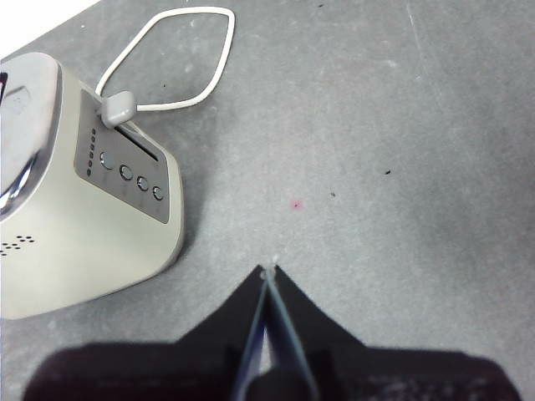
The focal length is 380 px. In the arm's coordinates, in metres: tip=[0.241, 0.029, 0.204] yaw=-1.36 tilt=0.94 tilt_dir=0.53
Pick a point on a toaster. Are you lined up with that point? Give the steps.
Toaster: at (76, 217)
Where the gripper would land if lowered vertically: (370, 345)
Offset right in the picture ≈ -0.173 m
Offset up in the picture ≈ 0.075 m
Picture right, in the arm's axes = (cos(yaw), sin(yaw)) = (cos(-1.36), sin(-1.36)) = (0.209, -0.978)
Picture up, in the arm's axes = (-sin(yaw), cos(yaw)) = (0.978, 0.209)
Move = offset right * picture right + offset up * picture up = -0.173 * (0.209, -0.978) + 0.075 * (0.978, 0.209) = (0.037, 0.185) m
Target = tip + move = (0.241, 0.029) + (0.037, 0.185) = (0.278, 0.214) m
Length of the move = sqrt(0.037^2 + 0.185^2) = 0.189 m
Lined up (within 0.02 m)? 0.189 >= 0.02, so no
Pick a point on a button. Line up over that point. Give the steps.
Button: at (107, 160)
Where the gripper would land if lowered vertically: (370, 345)
Offset right in the picture ≈ -0.165 m
Offset up in the picture ≈ 0.125 m
Picture right, in the arm's axes = (cos(yaw), sin(yaw)) = (cos(-1.36), sin(-1.36)) = (0.209, -0.978)
Picture up, in the arm's axes = (-sin(yaw), cos(yaw)) = (0.978, 0.209)
Move = offset right * picture right + offset up * picture up = -0.165 * (0.209, -0.978) + 0.125 * (0.978, 0.209) = (0.088, 0.187) m
Target = tip + move = (0.241, 0.029) + (0.088, 0.187) = (0.329, 0.216) m
Length of the move = sqrt(0.088^2 + 0.187^2) = 0.207 m
Lined up to begin with (within 0.02 m)? 0.207 >= 0.02, so no
